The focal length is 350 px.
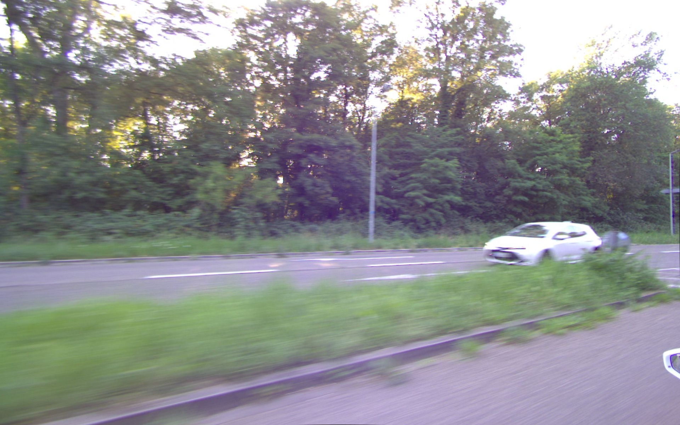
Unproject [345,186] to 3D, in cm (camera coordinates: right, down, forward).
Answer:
(22, -185, 2358)

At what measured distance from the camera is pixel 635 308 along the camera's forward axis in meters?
5.94

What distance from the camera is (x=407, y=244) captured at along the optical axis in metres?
16.3

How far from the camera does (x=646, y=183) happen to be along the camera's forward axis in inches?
1606

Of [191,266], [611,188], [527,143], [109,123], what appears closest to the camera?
[191,266]

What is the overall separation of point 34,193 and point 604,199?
152ft

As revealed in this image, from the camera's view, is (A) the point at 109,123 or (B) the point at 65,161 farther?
(A) the point at 109,123

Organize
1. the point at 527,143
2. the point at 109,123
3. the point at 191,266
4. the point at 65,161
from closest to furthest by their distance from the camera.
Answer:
the point at 191,266, the point at 65,161, the point at 109,123, the point at 527,143

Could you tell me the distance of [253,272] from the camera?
8807 mm

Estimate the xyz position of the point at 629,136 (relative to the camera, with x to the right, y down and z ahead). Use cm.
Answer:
(2690, -704, 3267)

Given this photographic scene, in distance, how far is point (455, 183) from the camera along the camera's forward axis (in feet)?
82.5

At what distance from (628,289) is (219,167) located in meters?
16.1

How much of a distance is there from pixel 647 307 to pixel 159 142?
23.9 meters

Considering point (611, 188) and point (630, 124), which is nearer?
point (630, 124)

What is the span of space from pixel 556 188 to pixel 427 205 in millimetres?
13938

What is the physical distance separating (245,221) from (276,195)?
2101 mm

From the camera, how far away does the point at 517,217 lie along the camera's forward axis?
94.2 ft

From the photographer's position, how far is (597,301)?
18.1 ft

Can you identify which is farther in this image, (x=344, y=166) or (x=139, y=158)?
(x=344, y=166)

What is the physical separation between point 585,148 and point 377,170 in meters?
22.3

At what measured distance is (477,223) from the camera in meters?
27.0

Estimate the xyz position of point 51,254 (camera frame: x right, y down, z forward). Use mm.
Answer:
(-8654, 1134, 10352)

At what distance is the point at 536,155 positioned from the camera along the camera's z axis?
2779 cm
